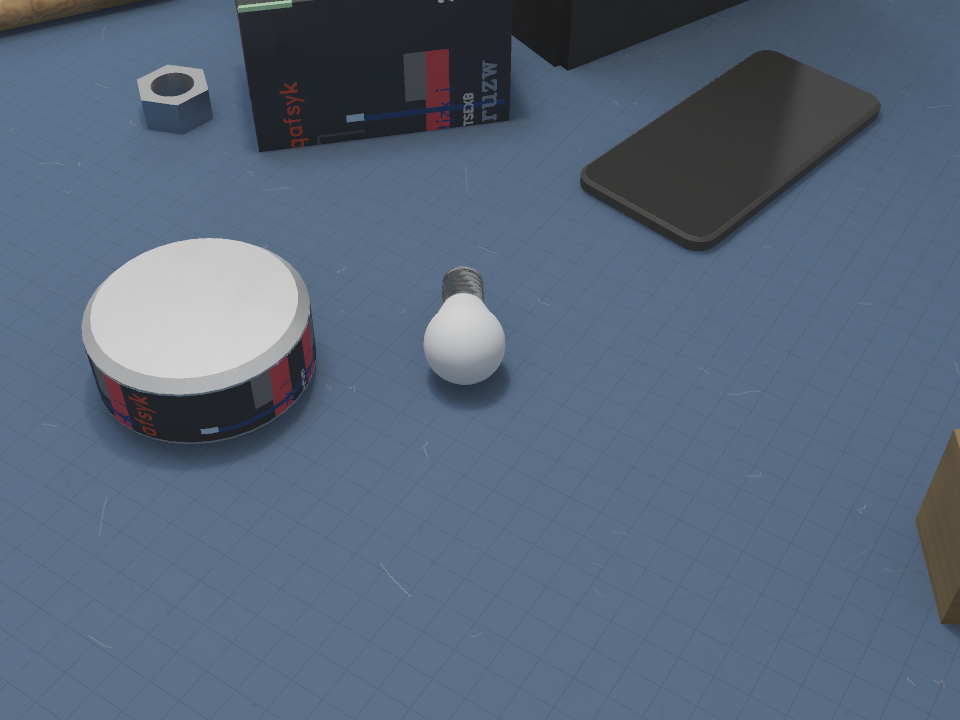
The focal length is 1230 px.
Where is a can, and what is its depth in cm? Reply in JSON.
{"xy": [200, 340], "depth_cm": 44.9}
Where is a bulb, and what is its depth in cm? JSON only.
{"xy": [464, 331], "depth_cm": 46.0}
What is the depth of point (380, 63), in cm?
56.8
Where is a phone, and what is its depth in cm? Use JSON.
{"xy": [729, 148], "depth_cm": 57.8}
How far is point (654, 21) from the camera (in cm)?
65.5
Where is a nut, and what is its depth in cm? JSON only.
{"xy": [175, 99], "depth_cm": 58.9}
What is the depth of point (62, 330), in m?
0.502
